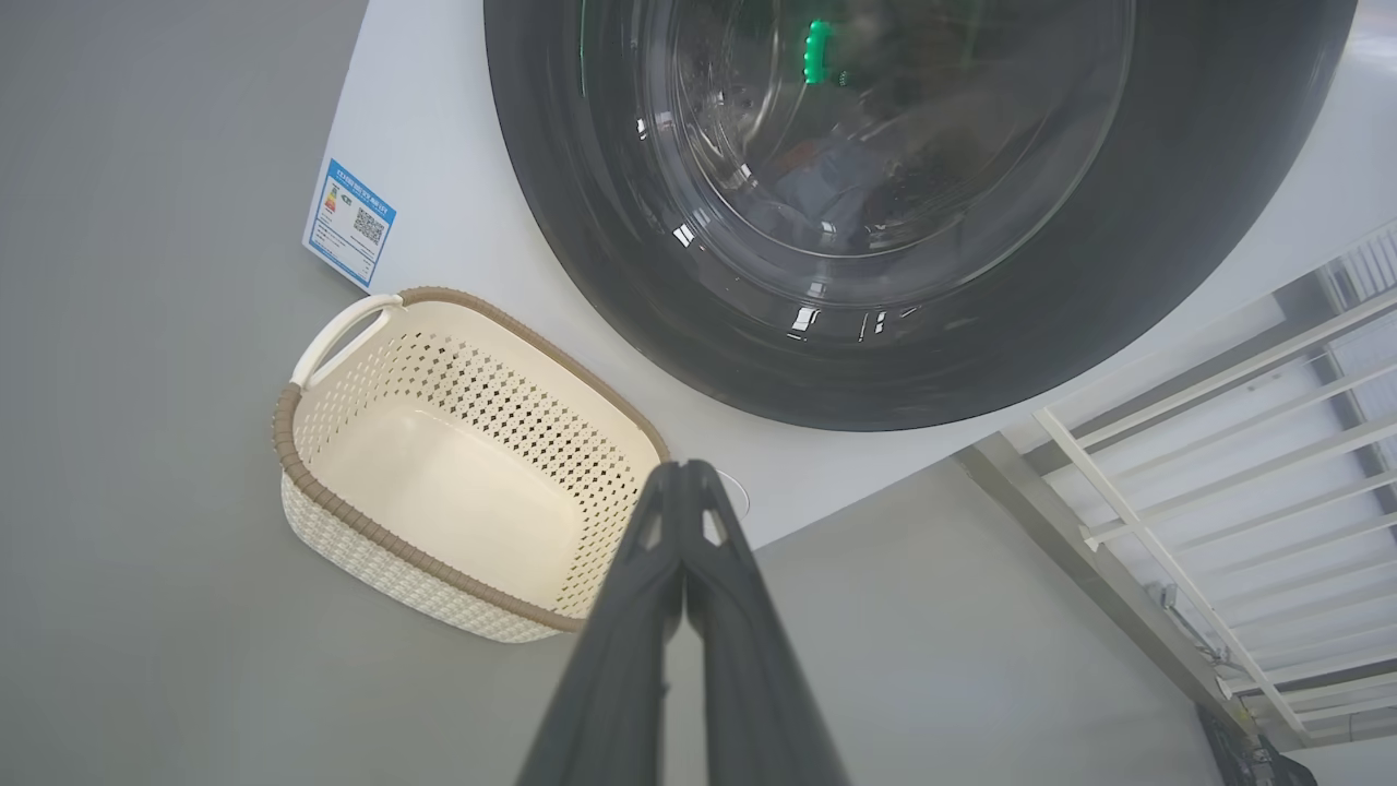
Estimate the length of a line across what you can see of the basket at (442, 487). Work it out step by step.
Actual span ≈ 23.2 cm
Edges: (388, 594), (525, 328)
Span in pixels = sqrt((525 - 388)^2 + (594 - 328)^2) = 299 px
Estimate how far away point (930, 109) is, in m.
0.345
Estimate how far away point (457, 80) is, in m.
0.363
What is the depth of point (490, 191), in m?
0.412
